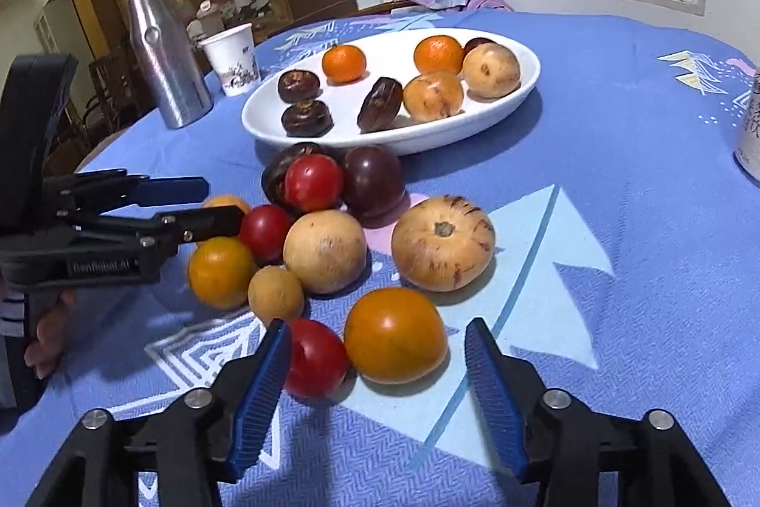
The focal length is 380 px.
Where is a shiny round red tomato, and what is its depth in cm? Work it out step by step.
Location: (264, 229)
Edges: (255, 258), (273, 204)
Size in the image = √((273 - 255)² + (258 - 204)²) = 57 px
Real size ≈ 3.1 cm
Distance from the camera = focal length × real size / size in the image = 380 × 3.1 / 57 = 20.7 cm
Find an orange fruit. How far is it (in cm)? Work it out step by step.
Location: (396, 339)
Edges: (346, 350), (441, 320)
Size in the image = √((441 - 346)² + (350 - 320)²) = 100 px
Real size ≈ 3.6 cm
Distance from the camera = focal length × real size / size in the image = 380 × 3.6 / 100 = 13.7 cm
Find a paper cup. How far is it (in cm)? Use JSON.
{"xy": [230, 50], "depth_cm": 40.4}
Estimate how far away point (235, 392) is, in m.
0.08
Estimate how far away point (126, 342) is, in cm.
17.9
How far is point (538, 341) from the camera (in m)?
0.14
